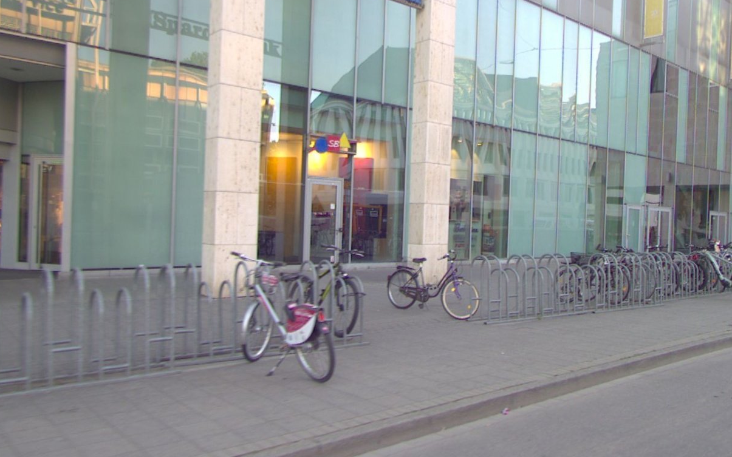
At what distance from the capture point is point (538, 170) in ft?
71.7

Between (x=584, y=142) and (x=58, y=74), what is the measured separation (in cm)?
1863

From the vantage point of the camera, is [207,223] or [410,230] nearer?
[207,223]

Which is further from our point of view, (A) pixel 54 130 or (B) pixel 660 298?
(A) pixel 54 130

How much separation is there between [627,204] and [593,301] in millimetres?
16624

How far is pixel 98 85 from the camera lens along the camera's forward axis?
12.4m

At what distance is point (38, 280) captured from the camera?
453 inches

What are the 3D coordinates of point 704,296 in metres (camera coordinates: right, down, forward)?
(7.39, 1.42, 13.06)

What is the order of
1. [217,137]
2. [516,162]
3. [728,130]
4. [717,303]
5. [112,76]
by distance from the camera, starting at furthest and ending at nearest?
[728,130] → [516,162] → [112,76] → [717,303] → [217,137]

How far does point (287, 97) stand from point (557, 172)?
10.6m

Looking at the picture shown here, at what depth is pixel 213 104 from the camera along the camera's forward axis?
10727 mm

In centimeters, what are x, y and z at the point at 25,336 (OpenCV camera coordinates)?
(-396, 121, 710)

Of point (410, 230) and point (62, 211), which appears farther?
point (410, 230)

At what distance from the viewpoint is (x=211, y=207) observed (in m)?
10.7

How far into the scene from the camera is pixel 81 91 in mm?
12174

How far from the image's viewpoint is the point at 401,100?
17.6 meters

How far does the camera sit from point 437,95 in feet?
45.5

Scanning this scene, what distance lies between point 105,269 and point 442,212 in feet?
24.4

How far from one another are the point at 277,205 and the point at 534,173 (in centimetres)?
943

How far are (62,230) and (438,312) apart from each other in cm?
754

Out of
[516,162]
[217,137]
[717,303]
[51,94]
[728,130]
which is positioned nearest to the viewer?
[217,137]

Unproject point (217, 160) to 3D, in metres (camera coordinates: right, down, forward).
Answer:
(-2.60, -1.14, 10.59)

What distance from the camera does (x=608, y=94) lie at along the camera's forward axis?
81.0ft
